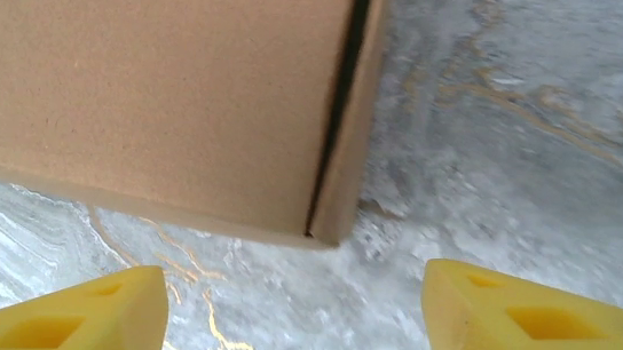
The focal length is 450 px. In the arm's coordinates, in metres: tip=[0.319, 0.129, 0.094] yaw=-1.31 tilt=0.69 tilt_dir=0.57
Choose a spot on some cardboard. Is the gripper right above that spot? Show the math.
Cardboard: pixel (154, 14)
Where the gripper would land: (343, 250)
Gap right in the image ≈ -0.048 m
Gap up in the image ≈ 0.076 m
Image right, in the arm's axes = (cos(yaw), sin(yaw)) = (cos(-1.31), sin(-1.31)) = (0.258, -0.966)
Image up, in the arm's axes = (-sin(yaw), cos(yaw)) = (0.966, 0.258)
Move = gap right · image right + gap up · image up = -0.048 · (0.258, -0.966) + 0.076 · (0.966, 0.258) = (0.061, 0.066) m
Target = tip + move = (0.319, 0.129) + (0.061, 0.066) = (0.380, 0.195) m
Distance to move = √(0.061² + 0.066²) = 0.090 m
Lined up (within 0.02 m)? 0.090 ≥ 0.02, so no
